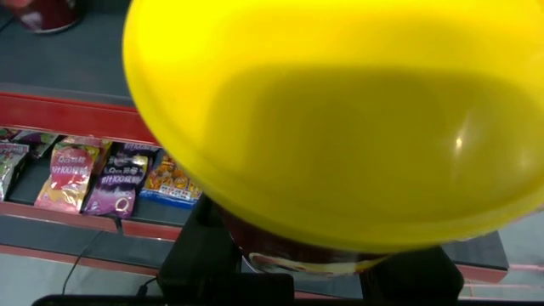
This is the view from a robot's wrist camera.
**Question:** Between the surface at (104, 269) and the surface at (101, 116), what's the distance? Tell me briefly.
**Answer:** They're about 0.911 meters apart.

**Question:** What's the camera's distance to the surface at (101, 116)? Tell me briefly.
**Answer:** It's 0.274 meters away.

**Question:** From this vantage point, how far off is the surface at (113, 127)? Tell me briefly.
**Answer:** Approximately 0.277 meters.

